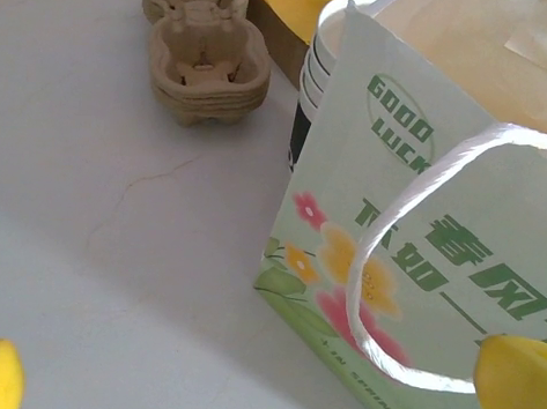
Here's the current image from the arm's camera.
**Question:** Is the white handle within 0.03 meters of the gripper's line of approach?
a. Yes
b. No
**Answer:** b.

**Question:** Sideways, where's the bag near <485, 238> compared to the fingertips?
a. right: 0.078 meters
b. left: 0.078 meters
**Answer:** a.

**Question:** How far forward must the end effector still travel before its fingertips draw even with the white handle? Give it in m.
**Answer:** 0.023 meters

**Question:** Please estimate how far the bag near <485, 238> lies ahead of the gripper tips along its pointing axis.
a. 0.027 meters
b. 0.260 meters
c. 0.057 meters
d. 0.122 meters
**Answer:** c.

